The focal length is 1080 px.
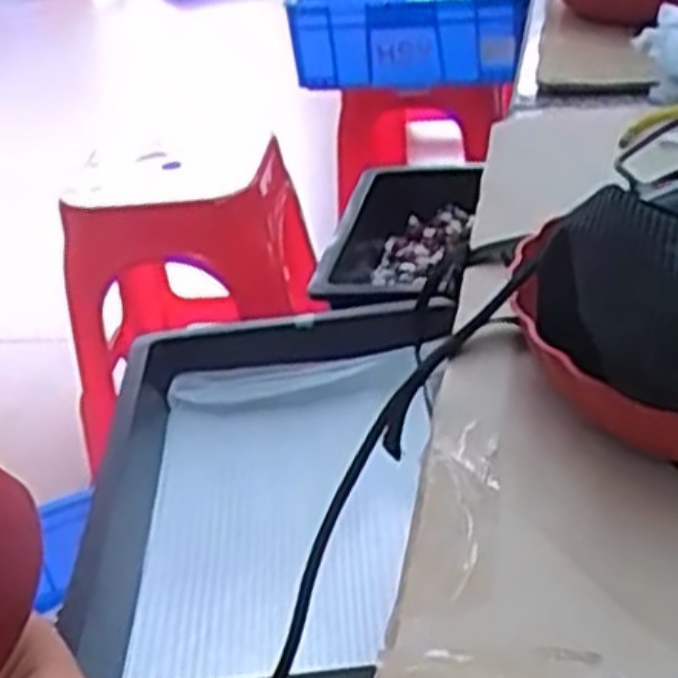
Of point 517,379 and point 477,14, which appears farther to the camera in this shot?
point 477,14

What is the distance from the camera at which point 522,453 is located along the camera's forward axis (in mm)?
493

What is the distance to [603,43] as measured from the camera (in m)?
0.942

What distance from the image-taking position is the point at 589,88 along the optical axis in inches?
34.52

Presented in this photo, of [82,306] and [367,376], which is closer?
[367,376]

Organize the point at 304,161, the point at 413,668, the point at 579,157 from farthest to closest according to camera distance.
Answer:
the point at 304,161 → the point at 579,157 → the point at 413,668

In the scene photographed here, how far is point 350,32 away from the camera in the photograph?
164.2 cm

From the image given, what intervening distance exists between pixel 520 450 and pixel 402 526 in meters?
0.314

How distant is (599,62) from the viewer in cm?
91.1

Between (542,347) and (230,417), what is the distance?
0.541m

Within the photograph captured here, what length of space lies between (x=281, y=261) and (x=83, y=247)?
26.9cm

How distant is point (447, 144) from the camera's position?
225.8 centimetres

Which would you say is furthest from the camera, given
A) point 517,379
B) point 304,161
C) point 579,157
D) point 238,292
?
point 304,161

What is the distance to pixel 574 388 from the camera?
1.519ft

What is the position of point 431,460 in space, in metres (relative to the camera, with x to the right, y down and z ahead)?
(0.044, 0.057, 0.502)

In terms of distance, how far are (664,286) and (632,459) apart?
0.101 m

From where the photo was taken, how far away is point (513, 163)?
101.0cm

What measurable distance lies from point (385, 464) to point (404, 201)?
1.624ft

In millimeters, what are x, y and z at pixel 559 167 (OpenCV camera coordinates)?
(189, -147, 928)

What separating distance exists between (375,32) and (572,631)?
1345 mm

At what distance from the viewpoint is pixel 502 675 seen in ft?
1.247

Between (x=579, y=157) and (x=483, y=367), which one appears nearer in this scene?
(x=483, y=367)

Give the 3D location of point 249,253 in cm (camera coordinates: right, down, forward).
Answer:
(-12.0, -11.3, 145.6)
